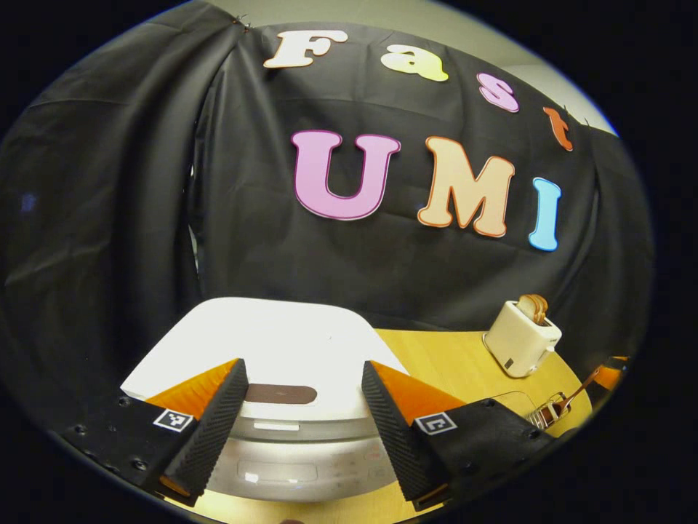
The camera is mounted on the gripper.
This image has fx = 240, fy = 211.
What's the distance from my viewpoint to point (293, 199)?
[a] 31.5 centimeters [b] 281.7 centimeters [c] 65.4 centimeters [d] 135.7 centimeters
[c]
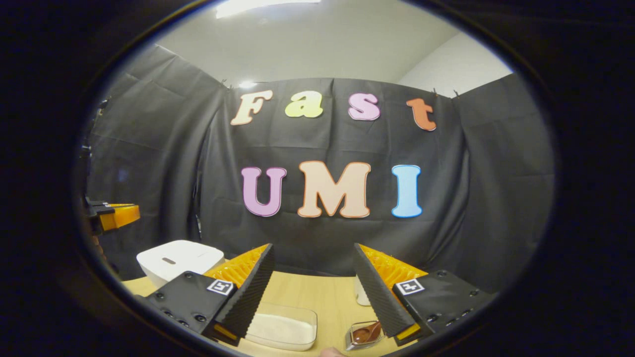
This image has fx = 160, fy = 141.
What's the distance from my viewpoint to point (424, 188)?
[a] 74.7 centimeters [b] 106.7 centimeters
[a]
